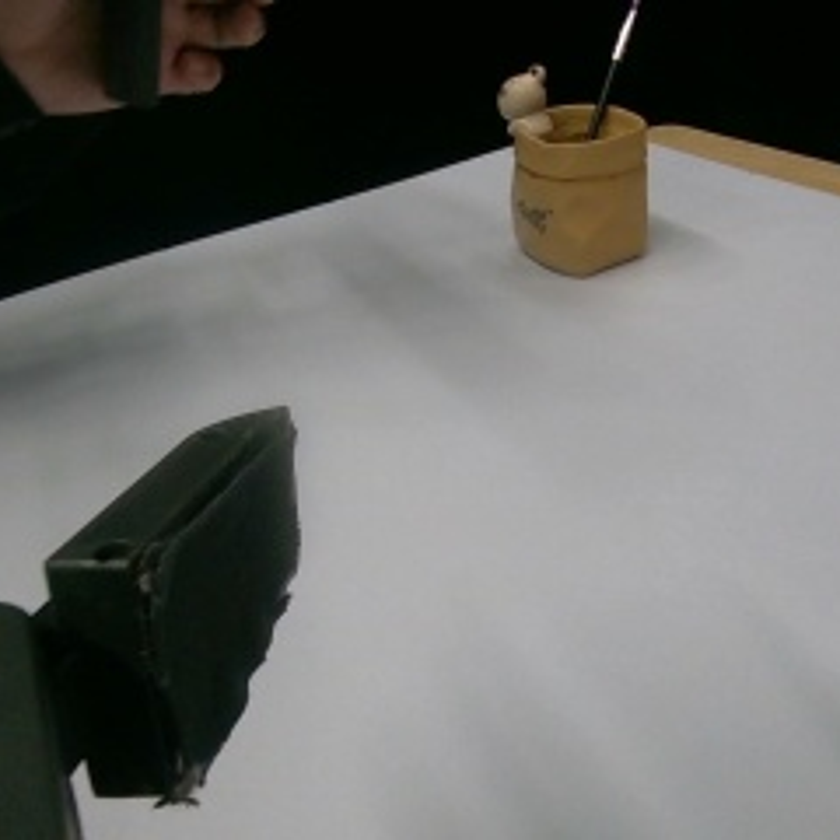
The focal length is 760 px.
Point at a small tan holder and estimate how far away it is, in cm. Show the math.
Location: (579, 215)
Edge pixels: (512, 190), (645, 190)
Span in the image = 645 − 512 = 133 px
Physical span ≈ 7.4 cm
Depth = focal length × physical span ÷ span in the image = 760 × 7.4 ÷ 133 = 42.3 cm
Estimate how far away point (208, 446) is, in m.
0.09
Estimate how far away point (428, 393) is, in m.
0.36
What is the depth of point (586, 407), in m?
0.33
